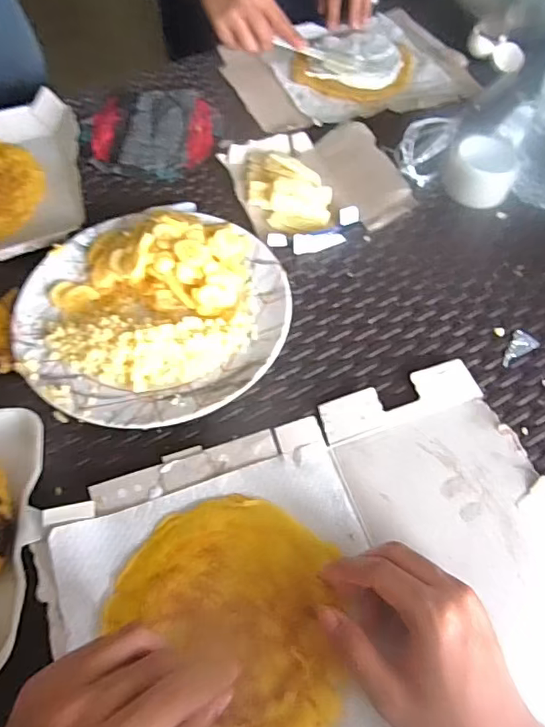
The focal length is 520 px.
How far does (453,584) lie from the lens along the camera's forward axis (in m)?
0.29

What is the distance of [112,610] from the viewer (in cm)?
33.7

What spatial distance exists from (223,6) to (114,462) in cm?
53.0

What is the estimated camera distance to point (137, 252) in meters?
0.45

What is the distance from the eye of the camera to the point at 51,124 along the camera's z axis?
0.59 m

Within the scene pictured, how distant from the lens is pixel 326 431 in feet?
1.33

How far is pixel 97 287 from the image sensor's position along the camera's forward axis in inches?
18.54

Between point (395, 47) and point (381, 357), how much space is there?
457 mm

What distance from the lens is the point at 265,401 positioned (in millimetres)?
424

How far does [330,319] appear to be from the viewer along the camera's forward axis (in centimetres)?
46.5

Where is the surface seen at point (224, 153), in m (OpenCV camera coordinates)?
(-0.049, -0.222, 0.568)

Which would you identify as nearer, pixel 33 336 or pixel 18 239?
pixel 33 336

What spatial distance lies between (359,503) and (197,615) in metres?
0.13

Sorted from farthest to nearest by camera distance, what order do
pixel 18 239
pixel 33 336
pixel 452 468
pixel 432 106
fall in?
pixel 432 106
pixel 18 239
pixel 33 336
pixel 452 468

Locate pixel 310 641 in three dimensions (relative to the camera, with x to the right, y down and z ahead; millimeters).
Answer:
(24, 172, 318)

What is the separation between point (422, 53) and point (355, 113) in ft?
0.48

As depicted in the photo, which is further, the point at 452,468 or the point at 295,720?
the point at 452,468

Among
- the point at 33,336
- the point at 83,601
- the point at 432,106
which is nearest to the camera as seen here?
the point at 83,601

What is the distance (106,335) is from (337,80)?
1.428ft

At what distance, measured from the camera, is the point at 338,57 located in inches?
25.07

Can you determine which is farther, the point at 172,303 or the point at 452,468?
the point at 172,303

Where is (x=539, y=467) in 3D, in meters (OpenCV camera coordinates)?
(0.202, 0.079, 0.382)

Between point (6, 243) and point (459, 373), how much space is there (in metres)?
0.43
